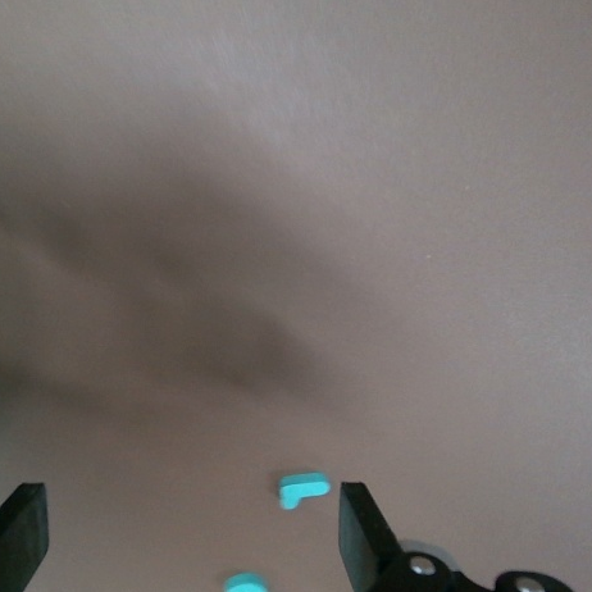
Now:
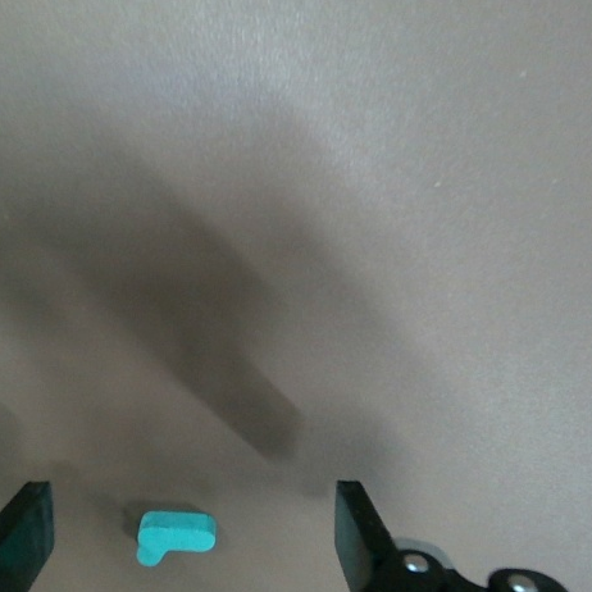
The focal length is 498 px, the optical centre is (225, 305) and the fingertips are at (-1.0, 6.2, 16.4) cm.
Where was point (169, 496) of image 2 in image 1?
[295, 464]
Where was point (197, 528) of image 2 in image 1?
[316, 481]
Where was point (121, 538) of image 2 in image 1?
[267, 496]
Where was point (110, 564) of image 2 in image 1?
[264, 512]
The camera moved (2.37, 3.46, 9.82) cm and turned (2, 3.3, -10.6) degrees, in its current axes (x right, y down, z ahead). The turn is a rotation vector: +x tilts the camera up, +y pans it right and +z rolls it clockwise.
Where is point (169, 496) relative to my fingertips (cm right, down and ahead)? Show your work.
Same point in image 1: (295, 464)
Lens distortion: small
Without the rotation = (295, 464) rotated by (-2, -3.3, 10.6) degrees = (235, 490)
Shift in x = 235 − 169 = 66 px
Pixels from centre = 235 − 225 = 10 px
Depth = (focal length × move right − pixels from centre × move ahead) ÷ shift = (498 × 2.37 − 10 × 9.82) ÷ 66 = (1180.26 − 98.2) ÷ 66 = 1082.06 ÷ 66 = 16.4 cm
Right of the camera = (x − centre x) × depth ÷ focal length = (169 − 225) × 16.4 ÷ 498 = -1.8 cm
Down from the camera = (y − centre y) × depth ÷ focal length = (496 − 305) × 16.4 ÷ 498 = 6.3 cm
From the fingertips = (right, down, depth) − fingertips = (-1.8, 6.3, 16.4) − (-1.0, 6.2, 16.4) = (-0.8, 0.1, 0.0) cm
Would the fingertips close on that exact spot? yes
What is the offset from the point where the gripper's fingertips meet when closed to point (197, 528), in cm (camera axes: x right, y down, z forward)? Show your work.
Same point in image 1: (316, 481)
Lens distortion: small
Without the rotation = (316, 481) rotated by (-2, -3.3, 10.6) degrees = (252, 511)
Shift in x = 252 − 197 = 55 px
Pixels from centre = 252 − 225 = 27 px
Depth = (focal length × move right − pixels from centre × move ahead) ÷ shift = (498 × 2.37 − 27 × 9.82) ÷ 55 = (1180.26 − 265.14) ÷ 55 = 915.12 ÷ 55 = 16.6 cm
Right of the camera = (x − centre x) × depth ÷ focal length = (197 − 225) × 16.6 ÷ 498 = -0.9 cm
Down from the camera = (y − centre y) × depth ÷ focal length = (528 − 305) × 16.6 ÷ 498 = 7.4 cm
From the fingertips = (right, down, depth) − fingertips = (-0.9, 7.4, 16.6) − (-1.0, 6.2, 16.4) = (0.1, 1.2, 0.2) cm
Would the fingertips close on that exact spot? maybe
